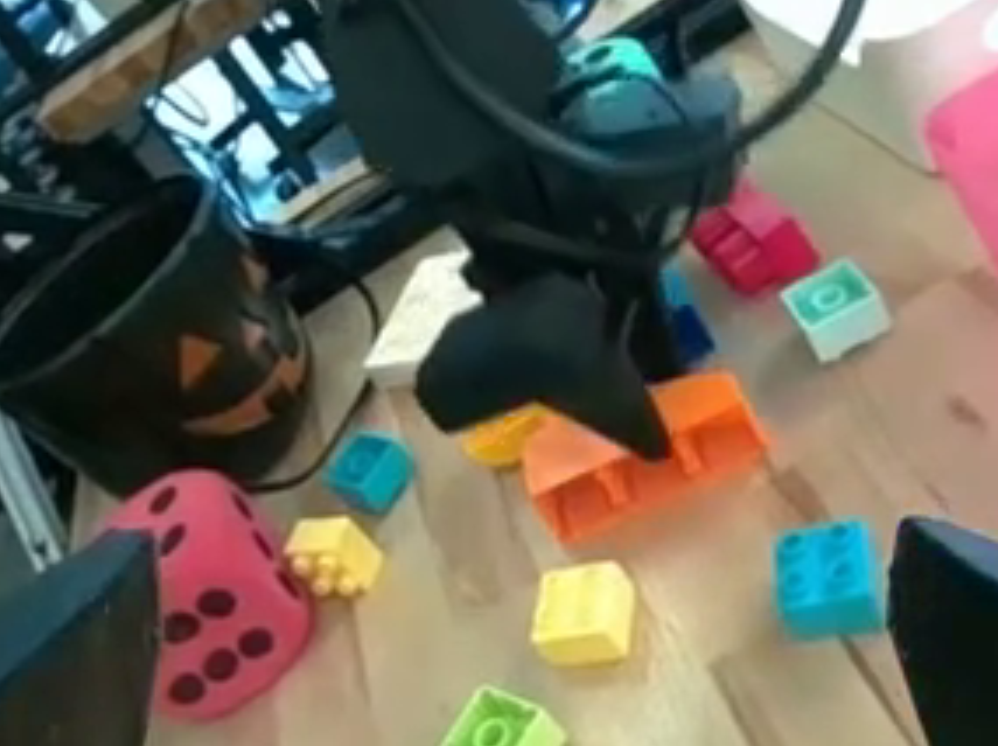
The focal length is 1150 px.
Operator: If the image were flipped so that left becomes right, which side of the yellow block at [583, 611] would the red block at [232, 600] be on, right or left?
Robot: Right
Operator: If a vertical crop line were drawn between the orange block at [593, 488] and the red block at [232, 600], which side, right or left, should you keep to retain the red block at [232, 600]?
Robot: Left
